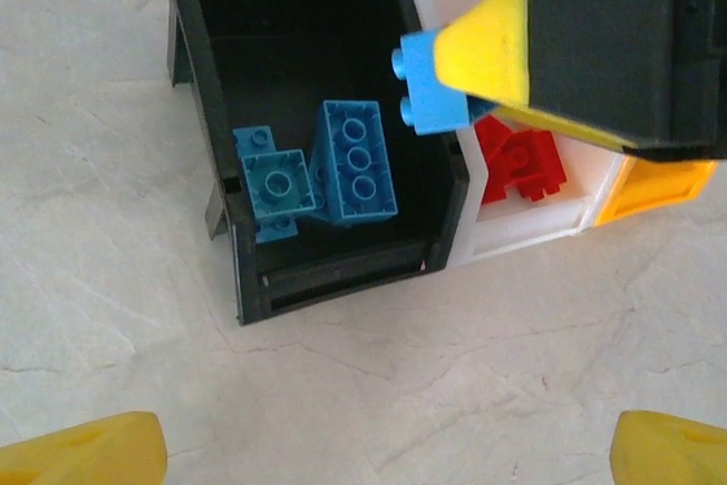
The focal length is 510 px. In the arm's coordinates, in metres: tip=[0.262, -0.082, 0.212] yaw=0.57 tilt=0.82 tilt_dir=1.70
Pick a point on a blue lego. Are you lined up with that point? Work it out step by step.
Blue lego: at (436, 108)
Where the gripper would land if it went straight down: (231, 405)
Offset right in the picture ≈ 0.038 m
Offset up in the picture ≈ 0.098 m
Picture right, in the arm's axes = (cos(yaw), sin(yaw)) = (cos(0.57), sin(0.57)) = (0.842, 0.540)
Picture up, in the arm's axes = (-sin(yaw), cos(yaw)) = (-0.540, 0.842)
Move = offset right × picture right + offset up × picture up = 0.038 × (0.842, 0.540) + 0.098 × (-0.540, 0.842) = (-0.021, 0.103) m
Goal = tip + move = (0.262, -0.082) + (-0.021, 0.103) = (0.241, 0.021) m
Distance to move = √((-0.021)² + 0.103²) = 0.105 m
Lined up (within 0.02 m)? 0.105 ≥ 0.02, so no
